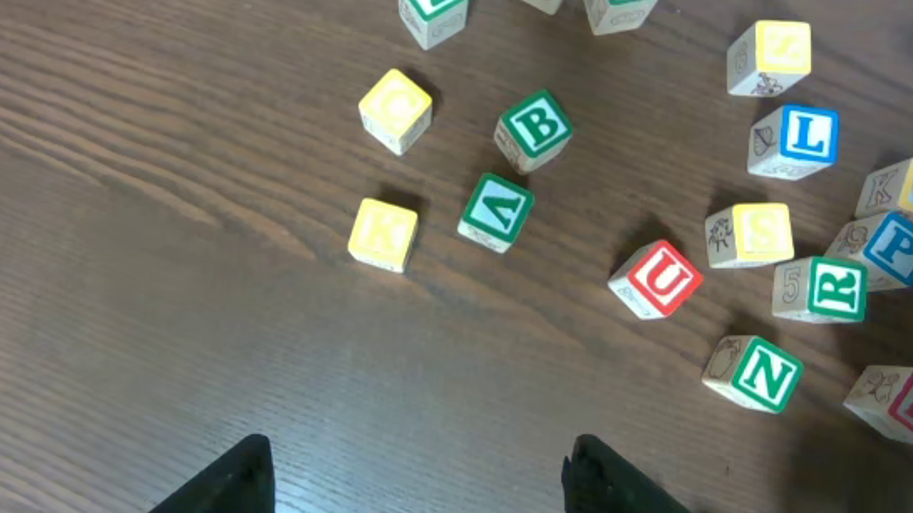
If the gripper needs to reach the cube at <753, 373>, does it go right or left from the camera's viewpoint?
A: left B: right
B
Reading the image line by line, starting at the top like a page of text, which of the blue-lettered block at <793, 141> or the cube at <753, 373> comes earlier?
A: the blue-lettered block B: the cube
A
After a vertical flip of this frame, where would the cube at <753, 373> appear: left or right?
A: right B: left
A
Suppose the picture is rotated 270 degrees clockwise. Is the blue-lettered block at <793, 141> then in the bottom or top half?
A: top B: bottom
A
